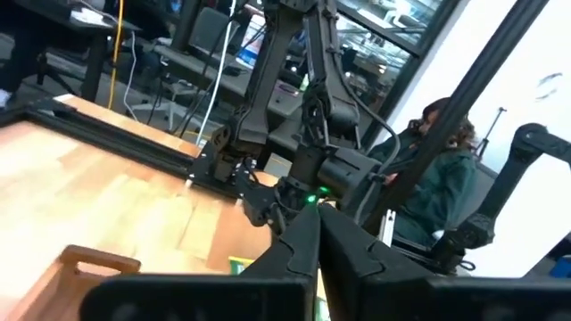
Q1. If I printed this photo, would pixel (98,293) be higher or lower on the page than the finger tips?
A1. Lower

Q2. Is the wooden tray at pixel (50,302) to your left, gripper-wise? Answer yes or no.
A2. Yes

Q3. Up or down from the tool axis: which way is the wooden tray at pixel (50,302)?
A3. Down

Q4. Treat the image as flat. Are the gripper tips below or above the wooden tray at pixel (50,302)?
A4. Above

